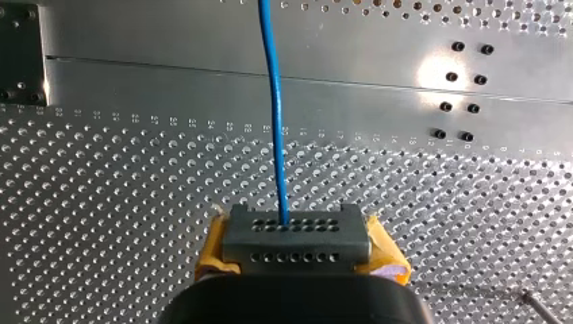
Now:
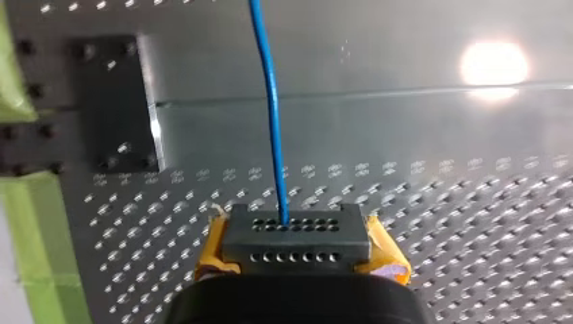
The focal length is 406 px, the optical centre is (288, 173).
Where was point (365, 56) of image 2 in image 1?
[198, 46]
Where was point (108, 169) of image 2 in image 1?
[7, 100]
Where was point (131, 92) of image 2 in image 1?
[30, 46]
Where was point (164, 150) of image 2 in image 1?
[50, 91]
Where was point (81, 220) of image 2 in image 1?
out of view
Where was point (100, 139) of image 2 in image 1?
[4, 77]
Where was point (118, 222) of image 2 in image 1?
[12, 140]
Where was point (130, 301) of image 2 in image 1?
[17, 203]
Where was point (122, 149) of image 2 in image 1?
[20, 86]
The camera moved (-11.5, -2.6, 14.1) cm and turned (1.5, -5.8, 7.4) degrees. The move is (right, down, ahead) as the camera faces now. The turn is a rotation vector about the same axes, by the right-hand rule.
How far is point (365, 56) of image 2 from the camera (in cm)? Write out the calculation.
Match in image 1: (198, 46)
Lens distortion: small
With the camera's turn undone = (198, 46) rotated by (-1.5, 5.8, -7.4) degrees = (226, 69)
Parallax in x = 226 - 365 = -139 px
Pixels from centre = 226 - 288 = -62 px
Depth = (focal length * move right - pixels from centre * move ahead) / parallax = (406 * (-11.5) - (-62) * 14.1) / (-139) = (-4669 - (-874.2)) / (-139) = -3794.8 / (-139) = 27.3 cm
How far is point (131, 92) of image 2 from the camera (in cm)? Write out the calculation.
Match in image 1: (30, 46)
Lens distortion: small
With the camera's turn undone = (30, 46) rotated by (-1.5, 5.8, -7.4) degrees = (73, 94)
Parallax in x = 73 - 131 = -58 px
Pixels from centre = 73 - 288 = -215 px
Depth = (focal length * move right - pixels from centre * move ahead) / parallax = (406 * (-11.5) - (-215) * 14.1) / (-58) = (-4669 - (-3031.5)) / (-58) = -1637.5 / (-58) = 28.2 cm
